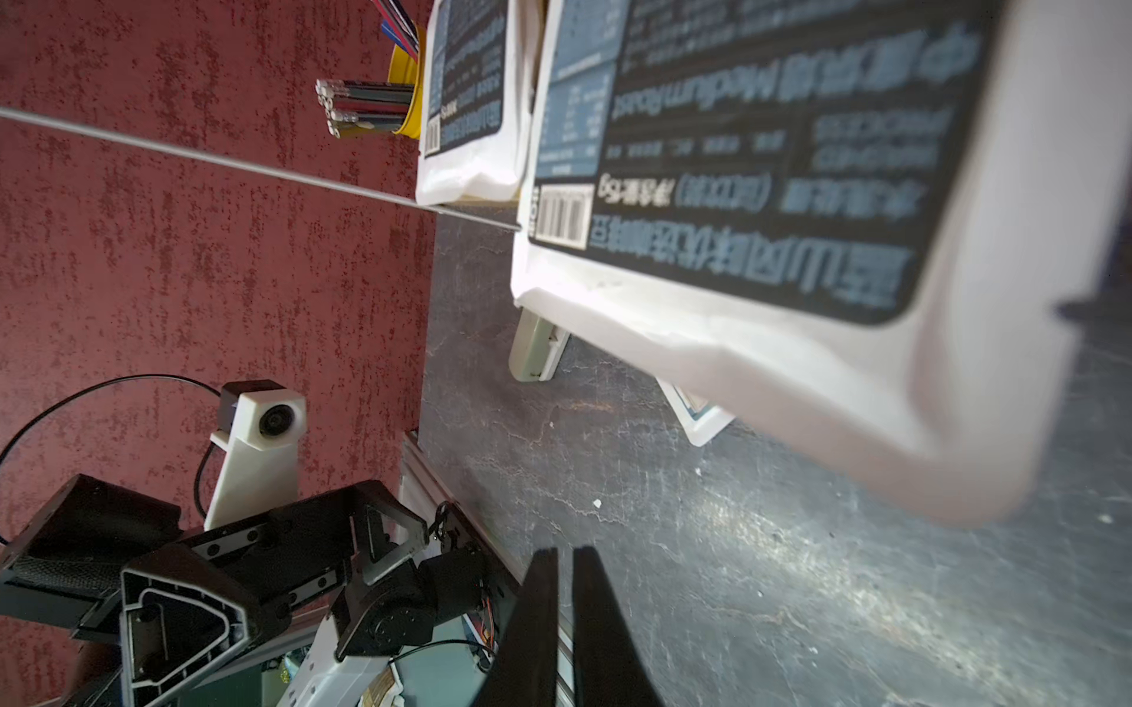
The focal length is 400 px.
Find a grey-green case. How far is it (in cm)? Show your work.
Location: (536, 342)
Edge pixels: (513, 341), (559, 360)
Apparent size = sqrt((559 - 513)^2 + (360 - 341)^2) = 50 px
Physical size ≈ 4.5 cm
Distance = focal length * physical size / apparent size = 400 * 4.5 / 50 = 36.0 cm
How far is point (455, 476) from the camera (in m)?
0.542
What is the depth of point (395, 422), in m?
0.699
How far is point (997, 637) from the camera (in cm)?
15.4
